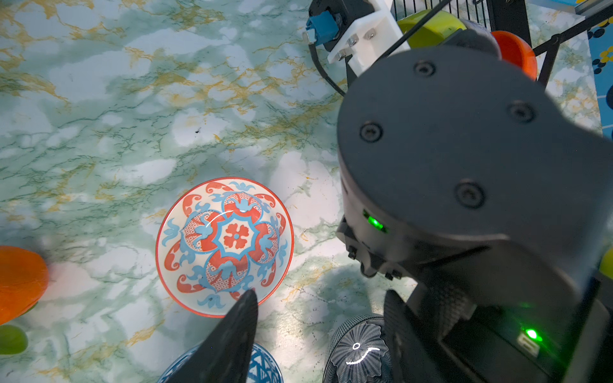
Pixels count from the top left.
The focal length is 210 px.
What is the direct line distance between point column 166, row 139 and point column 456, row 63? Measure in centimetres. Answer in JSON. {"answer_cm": 28.6}
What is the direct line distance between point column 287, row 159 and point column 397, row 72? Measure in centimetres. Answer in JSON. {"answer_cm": 22.6}
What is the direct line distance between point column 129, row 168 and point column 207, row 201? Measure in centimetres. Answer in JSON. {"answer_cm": 10.1}
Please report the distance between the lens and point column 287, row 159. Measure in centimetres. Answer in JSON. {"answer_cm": 28.4}
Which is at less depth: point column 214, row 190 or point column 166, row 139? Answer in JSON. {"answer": "point column 214, row 190"}
